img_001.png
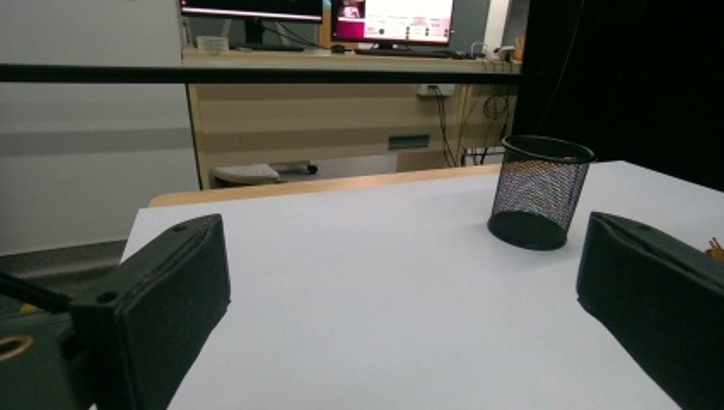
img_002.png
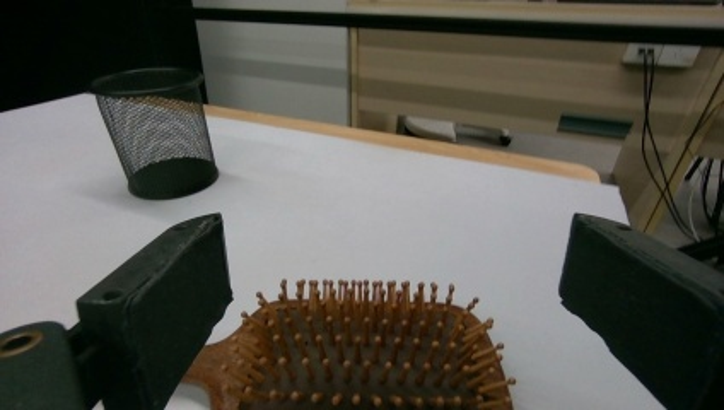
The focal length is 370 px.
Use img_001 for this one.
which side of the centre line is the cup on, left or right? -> right
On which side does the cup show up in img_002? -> left
